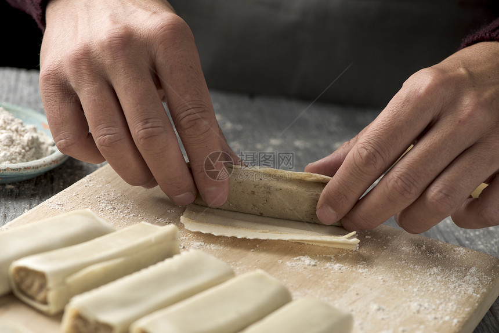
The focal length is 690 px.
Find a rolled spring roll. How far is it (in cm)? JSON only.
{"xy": [89, 265], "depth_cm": 29.6}
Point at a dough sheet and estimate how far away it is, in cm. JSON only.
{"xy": [264, 227], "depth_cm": 36.4}
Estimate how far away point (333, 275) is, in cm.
33.3
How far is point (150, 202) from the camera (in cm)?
38.0
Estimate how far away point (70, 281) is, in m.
0.287
